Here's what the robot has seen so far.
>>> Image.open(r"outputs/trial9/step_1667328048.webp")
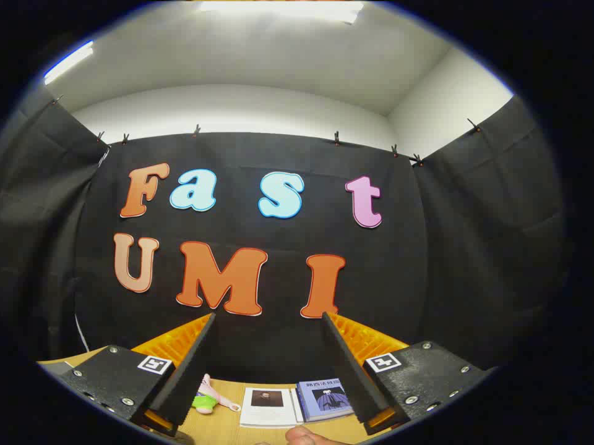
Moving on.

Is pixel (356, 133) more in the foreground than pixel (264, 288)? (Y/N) N
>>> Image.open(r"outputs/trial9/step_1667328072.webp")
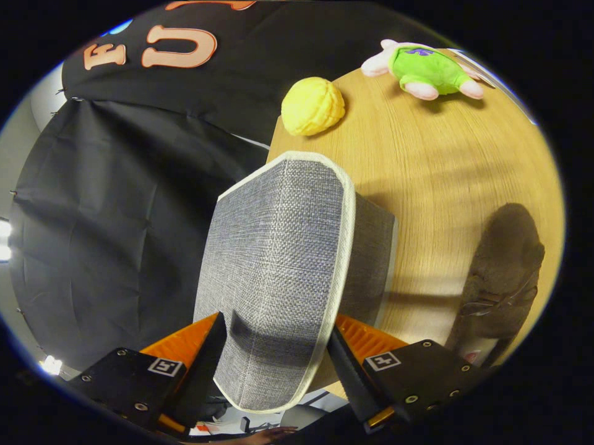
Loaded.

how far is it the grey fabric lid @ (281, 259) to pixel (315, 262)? 2.1 cm
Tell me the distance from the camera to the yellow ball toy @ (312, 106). 34.2 cm
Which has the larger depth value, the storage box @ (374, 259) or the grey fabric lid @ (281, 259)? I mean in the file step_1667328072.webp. The storage box
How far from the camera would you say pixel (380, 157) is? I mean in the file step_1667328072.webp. 29.9 cm
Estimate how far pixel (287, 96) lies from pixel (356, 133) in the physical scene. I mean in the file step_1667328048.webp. 64.1 cm
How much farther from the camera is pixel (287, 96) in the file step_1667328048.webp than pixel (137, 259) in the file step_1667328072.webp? 70.1 cm
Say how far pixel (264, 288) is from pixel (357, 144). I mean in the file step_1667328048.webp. 91.5 cm
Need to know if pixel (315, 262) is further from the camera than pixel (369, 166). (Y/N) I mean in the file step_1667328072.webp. N
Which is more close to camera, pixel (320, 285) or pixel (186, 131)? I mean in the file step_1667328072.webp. Pixel (320, 285)
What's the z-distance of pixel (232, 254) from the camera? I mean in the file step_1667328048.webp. 73.7 cm
